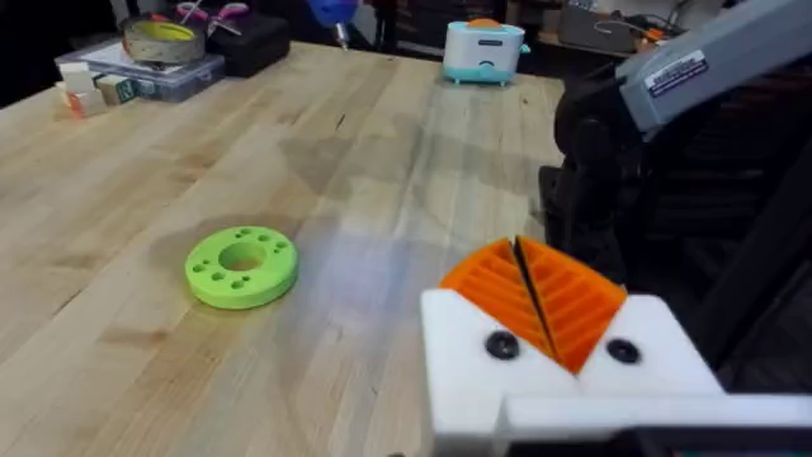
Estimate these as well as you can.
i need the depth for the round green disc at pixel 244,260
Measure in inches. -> Looks like 15.9 in.
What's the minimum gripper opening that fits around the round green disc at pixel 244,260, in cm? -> 8.6 cm or so.
